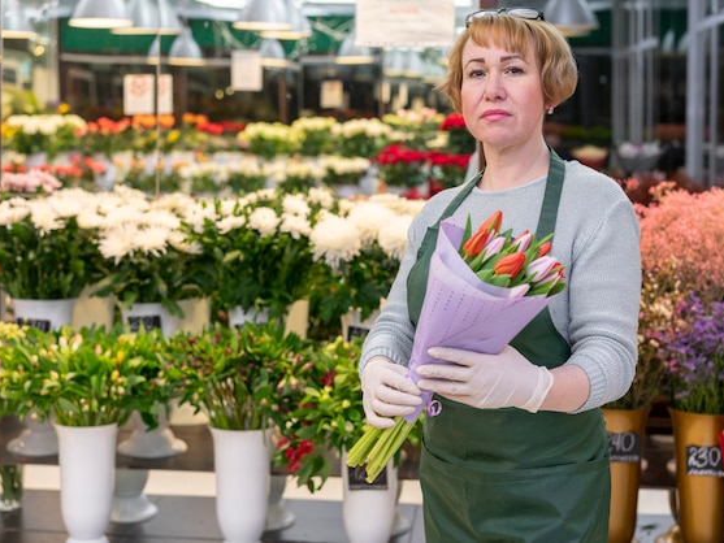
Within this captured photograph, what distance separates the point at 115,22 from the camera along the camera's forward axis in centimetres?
485

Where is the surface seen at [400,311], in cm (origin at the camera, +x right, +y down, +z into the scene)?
(7, 7, 213)

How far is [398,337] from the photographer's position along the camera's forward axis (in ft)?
6.86

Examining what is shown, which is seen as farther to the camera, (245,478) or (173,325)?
(173,325)

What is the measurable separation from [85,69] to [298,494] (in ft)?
6.26

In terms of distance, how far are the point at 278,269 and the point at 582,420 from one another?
183cm

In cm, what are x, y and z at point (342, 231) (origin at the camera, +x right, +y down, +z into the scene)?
(-6, -11, 350)

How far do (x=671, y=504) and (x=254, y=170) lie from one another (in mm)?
2093

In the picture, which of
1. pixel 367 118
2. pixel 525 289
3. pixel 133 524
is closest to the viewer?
pixel 525 289

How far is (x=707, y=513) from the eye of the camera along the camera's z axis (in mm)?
3183

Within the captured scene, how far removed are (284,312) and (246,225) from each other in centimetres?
29

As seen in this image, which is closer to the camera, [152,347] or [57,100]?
[152,347]

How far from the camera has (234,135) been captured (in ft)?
16.0

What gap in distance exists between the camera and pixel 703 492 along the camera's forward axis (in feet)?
10.4

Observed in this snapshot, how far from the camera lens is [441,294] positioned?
1682 millimetres

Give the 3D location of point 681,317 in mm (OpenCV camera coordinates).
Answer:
(811, 117, 3146)

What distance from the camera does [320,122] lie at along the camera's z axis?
4.78 metres

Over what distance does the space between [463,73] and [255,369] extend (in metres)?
1.42

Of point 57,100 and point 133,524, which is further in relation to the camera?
point 57,100

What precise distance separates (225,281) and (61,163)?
139 cm

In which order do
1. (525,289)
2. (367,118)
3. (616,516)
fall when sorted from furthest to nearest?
(367,118) → (616,516) → (525,289)

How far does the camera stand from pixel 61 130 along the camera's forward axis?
15.9 feet

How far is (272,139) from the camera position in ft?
15.8
